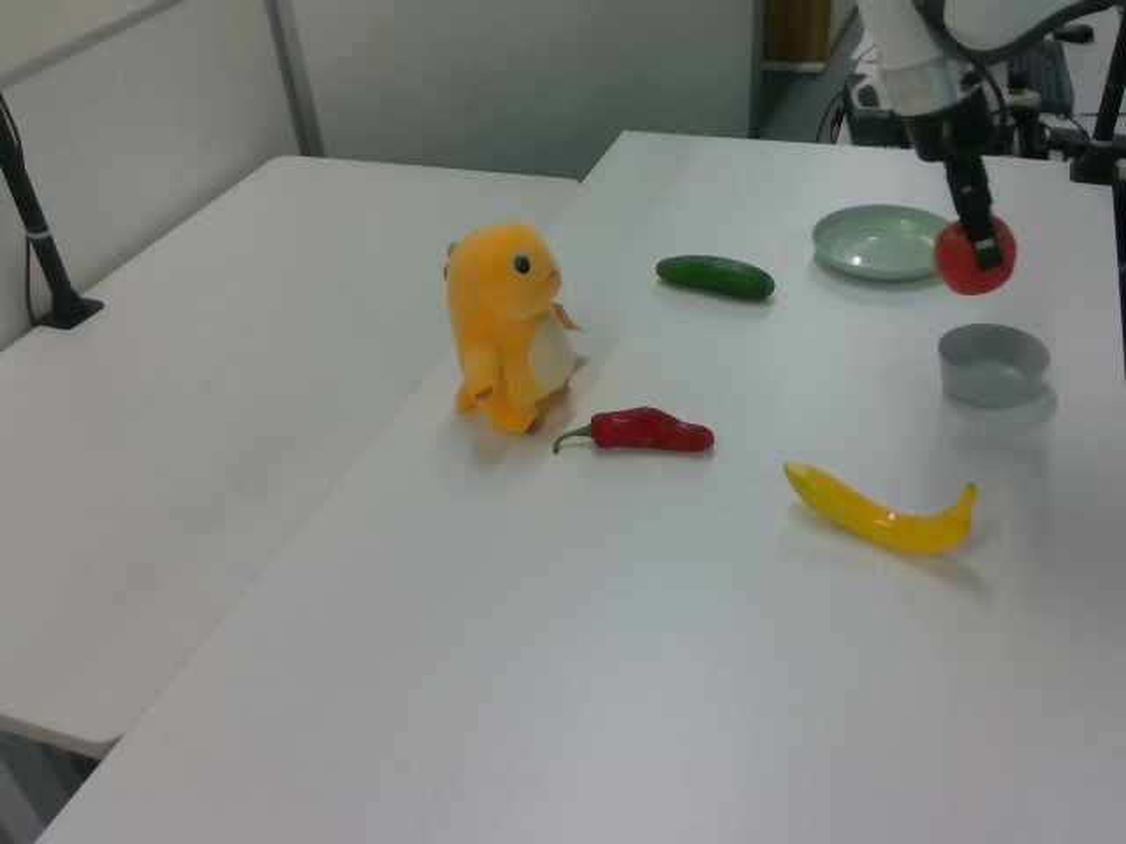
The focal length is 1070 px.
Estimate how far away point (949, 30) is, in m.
0.864
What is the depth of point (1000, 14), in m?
0.838
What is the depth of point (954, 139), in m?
1.013
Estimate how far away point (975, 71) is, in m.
0.986
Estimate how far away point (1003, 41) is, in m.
0.852
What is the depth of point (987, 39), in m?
0.853
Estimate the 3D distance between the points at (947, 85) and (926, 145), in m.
0.064
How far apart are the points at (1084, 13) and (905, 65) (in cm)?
17.6
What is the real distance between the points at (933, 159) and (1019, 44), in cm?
18.3
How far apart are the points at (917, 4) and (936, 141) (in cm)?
13.3
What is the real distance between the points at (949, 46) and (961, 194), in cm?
17.4
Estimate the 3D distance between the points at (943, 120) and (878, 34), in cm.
11.3
